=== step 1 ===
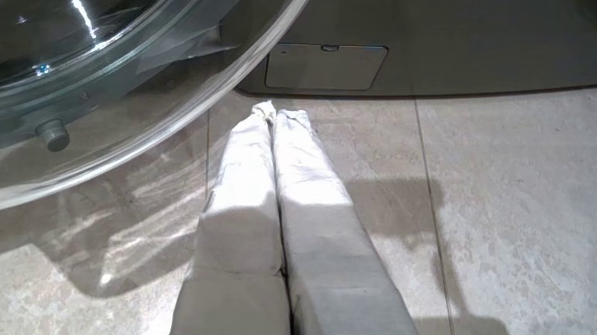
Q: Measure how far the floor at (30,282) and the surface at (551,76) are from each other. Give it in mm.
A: 832 mm
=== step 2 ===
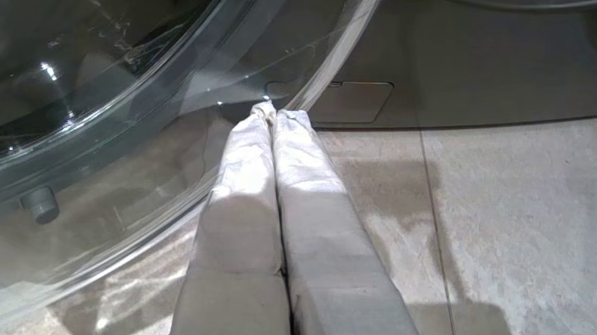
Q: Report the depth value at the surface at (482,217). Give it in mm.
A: 771 mm
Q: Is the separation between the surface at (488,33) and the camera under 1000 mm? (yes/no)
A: yes
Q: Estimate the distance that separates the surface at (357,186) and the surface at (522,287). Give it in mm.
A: 260 mm
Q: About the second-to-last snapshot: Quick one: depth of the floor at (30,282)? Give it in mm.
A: 644 mm
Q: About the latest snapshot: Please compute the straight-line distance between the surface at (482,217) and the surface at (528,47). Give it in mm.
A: 258 mm
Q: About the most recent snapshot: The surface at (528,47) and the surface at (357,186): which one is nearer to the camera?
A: the surface at (528,47)
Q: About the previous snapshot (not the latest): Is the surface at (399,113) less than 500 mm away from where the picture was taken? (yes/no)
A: no
